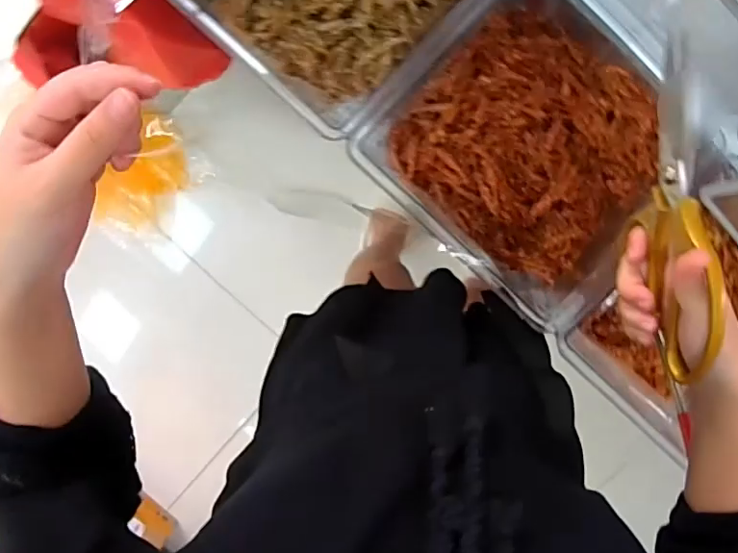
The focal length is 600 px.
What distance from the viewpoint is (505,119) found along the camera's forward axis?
0.585 meters

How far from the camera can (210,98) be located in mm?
1187

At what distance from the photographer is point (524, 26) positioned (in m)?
0.619

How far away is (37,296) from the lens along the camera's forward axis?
252 mm

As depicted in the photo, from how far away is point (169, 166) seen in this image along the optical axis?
1310 millimetres

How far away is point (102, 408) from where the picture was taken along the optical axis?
13.48 inches

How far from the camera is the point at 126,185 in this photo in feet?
3.993

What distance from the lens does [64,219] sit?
0.228 m
